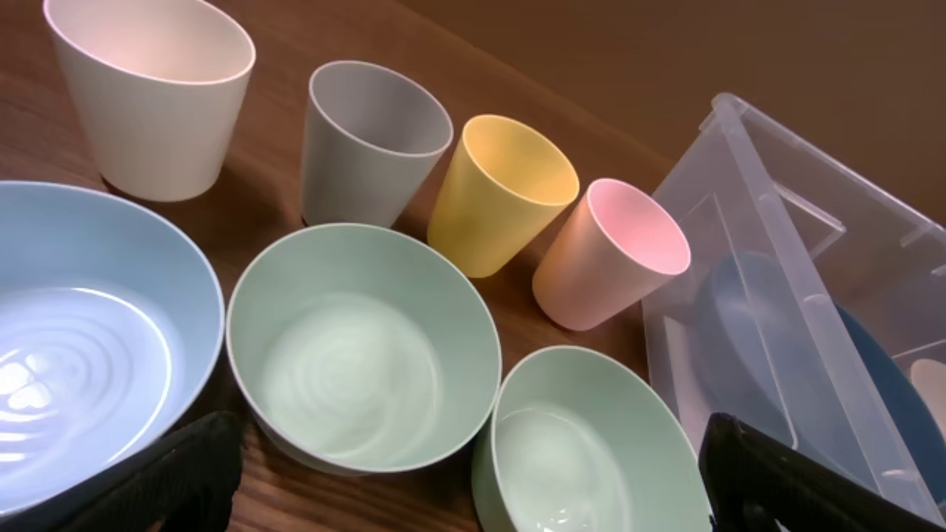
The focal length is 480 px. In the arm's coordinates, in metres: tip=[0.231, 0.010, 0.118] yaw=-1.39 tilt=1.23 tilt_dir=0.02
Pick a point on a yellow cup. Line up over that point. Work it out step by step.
Yellow cup: pixel (537, 186)
Where the gripper would land: below the picture
Offset right in the picture ~ 0.079 m
Offset up in the picture ~ 0.209 m
Picture right, in the arm's axes = (cos(yaw), sin(yaw)) = (cos(-1.39), sin(-1.39)) = (0.180, -0.984)
Picture up, in the arm's axes = (-sin(yaw), cos(yaw)) = (0.984, 0.180)
Move = offset right * picture right + offset up * picture up = 0.079 * (0.180, -0.984) + 0.209 * (0.984, 0.180) = (0.220, -0.040) m
Target = tip + move = (0.231, 0.010) + (0.220, -0.040) = (0.451, -0.030) m
Distance to move = sqrt(0.220**2 + (-0.040)**2) = 0.224 m
Already lined up (within 0.02 m)? 0.224 >= 0.02, so no
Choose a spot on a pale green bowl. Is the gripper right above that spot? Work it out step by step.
Pale green bowl: pixel (583, 458)
Where the gripper would land: below the picture
Offset right in the picture ~ 0.128 m
Offset up in the picture ~ 0.062 m
Picture right, in the arm's axes = (cos(yaw), sin(yaw)) = (cos(-1.39), sin(-1.39)) = (0.180, -0.984)
Picture up, in the arm's axes = (-sin(yaw), cos(yaw)) = (0.984, 0.180)
Move = offset right * picture right + offset up * picture up = 0.128 * (0.180, -0.984) + 0.062 * (0.984, 0.180) = (0.084, -0.115) m
Target = tip + move = (0.231, 0.010) + (0.084, -0.115) = (0.315, -0.105) m
Distance to move = sqrt(0.084**2 + (-0.115)**2) = 0.142 m
Lined up (within 0.02 m)? 0.142 >= 0.02, so no
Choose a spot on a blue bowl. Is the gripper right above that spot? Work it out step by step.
Blue bowl: pixel (110, 287)
Where the gripper would land: below the picture
Offset right in the picture ~ -0.114 m
Offset up in the picture ~ 0.091 m
Picture right, in the arm's axes = (cos(yaw), sin(yaw)) = (cos(-1.39), sin(-1.39)) = (0.180, -0.984)
Picture up, in the arm's axes = (-sin(yaw), cos(yaw)) = (0.984, 0.180)
Move = offset right * picture right + offset up * picture up = -0.114 * (0.180, -0.984) + 0.091 * (0.984, 0.180) = (0.069, 0.129) m
Target = tip + move = (0.231, 0.010) + (0.069, 0.129) = (0.300, 0.139) m
Distance to move = sqrt(0.069**2 + 0.129**2) = 0.146 m
Lined up (within 0.02 m)? 0.146 >= 0.02, so no
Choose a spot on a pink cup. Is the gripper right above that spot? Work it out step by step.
Pink cup: pixel (618, 251)
Where the gripper would land: below the picture
Offset right in the picture ~ 0.111 m
Offset up in the picture ~ 0.145 m
Picture right, in the arm's axes = (cos(yaw), sin(yaw)) = (cos(-1.39), sin(-1.39)) = (0.180, -0.984)
Picture up, in the arm's axes = (-sin(yaw), cos(yaw)) = (0.984, 0.180)
Move = offset right * picture right + offset up * picture up = 0.111 * (0.180, -0.984) + 0.145 * (0.984, 0.180) = (0.163, -0.083) m
Target = tip + move = (0.231, 0.010) + (0.163, -0.083) = (0.394, -0.073) m
Distance to move = sqrt(0.163**2 + (-0.083)**2) = 0.183 m
Lined up (within 0.02 m)? 0.183 >= 0.02, so no
